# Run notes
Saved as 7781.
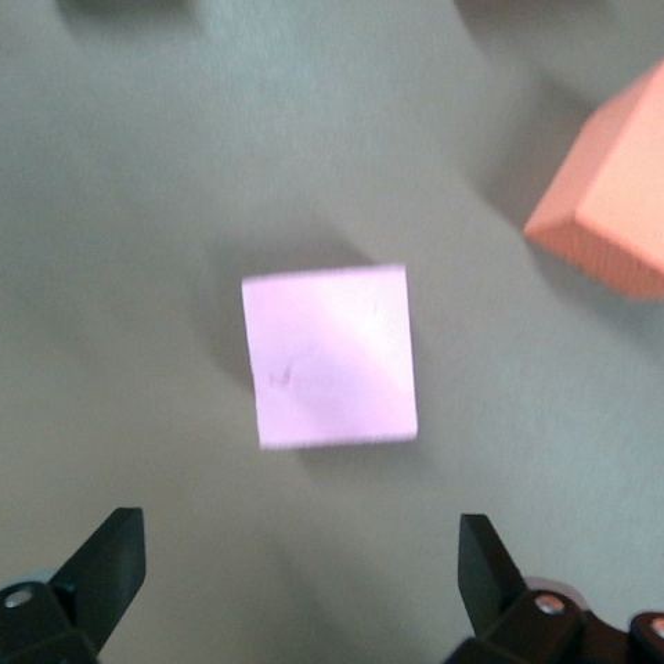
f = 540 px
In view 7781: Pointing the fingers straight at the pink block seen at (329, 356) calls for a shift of 0.008 metres right and 0.052 metres up.
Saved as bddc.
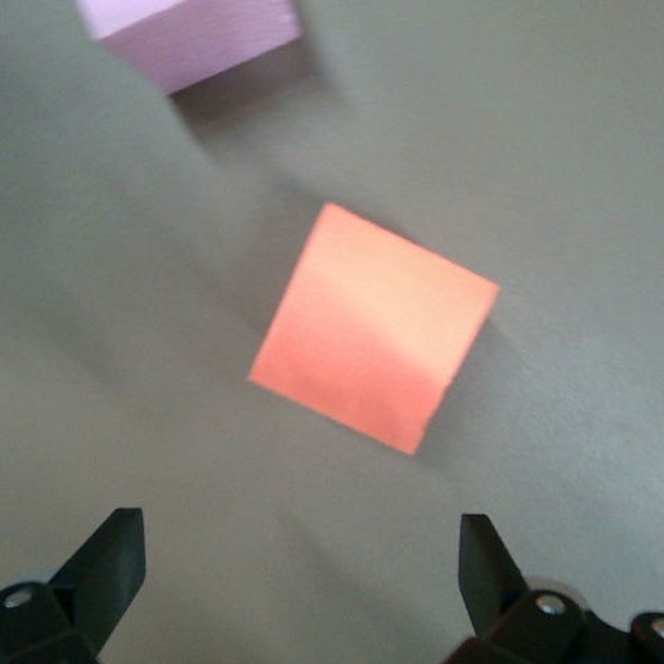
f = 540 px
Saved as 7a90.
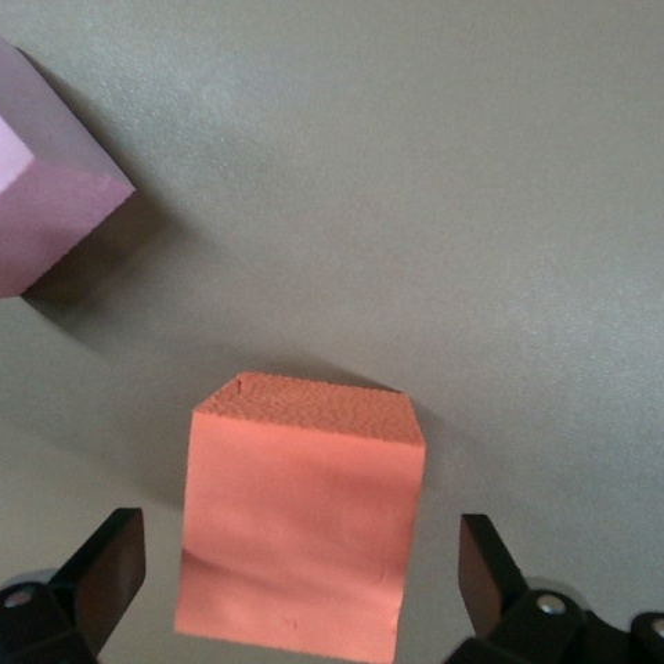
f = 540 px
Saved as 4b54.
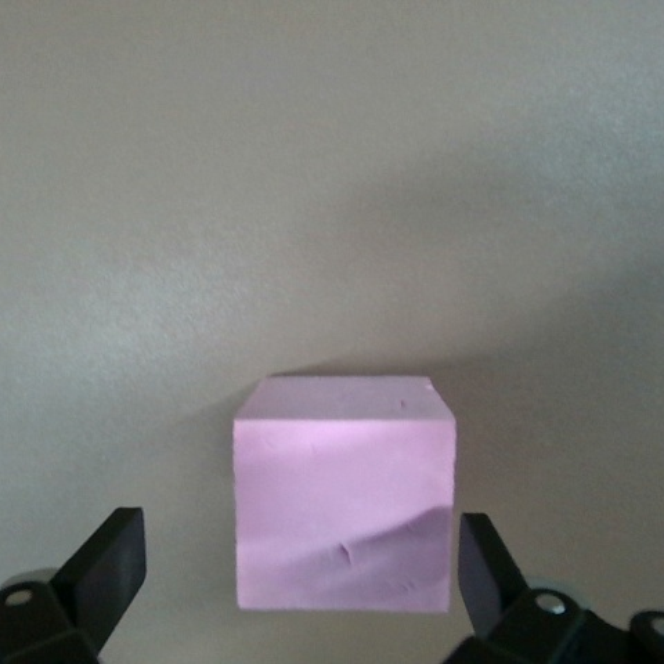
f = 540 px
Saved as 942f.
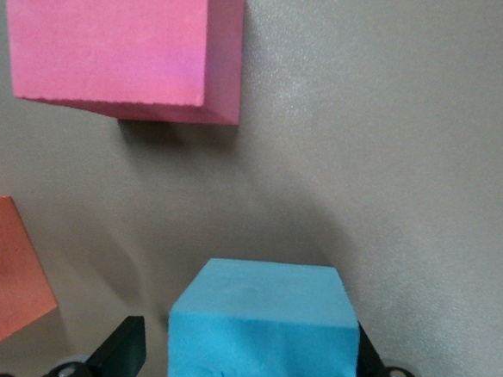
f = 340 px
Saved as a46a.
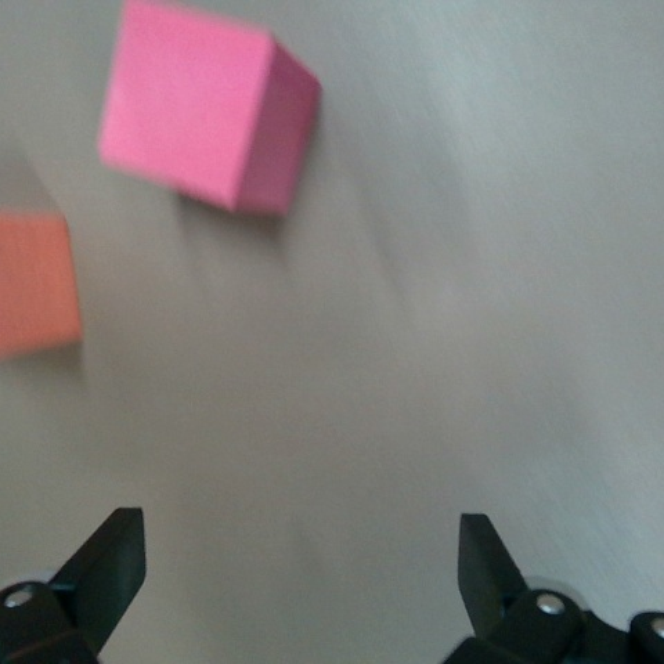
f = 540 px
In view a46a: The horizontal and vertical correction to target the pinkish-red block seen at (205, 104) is 0.037 metres left and 0.144 metres up.
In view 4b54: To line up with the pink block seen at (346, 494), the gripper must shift right.
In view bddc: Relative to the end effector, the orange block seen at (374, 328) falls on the right.
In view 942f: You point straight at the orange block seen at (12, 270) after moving 0.109 metres left and 0.034 metres up.
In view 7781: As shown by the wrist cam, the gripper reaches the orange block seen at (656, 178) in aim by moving up.
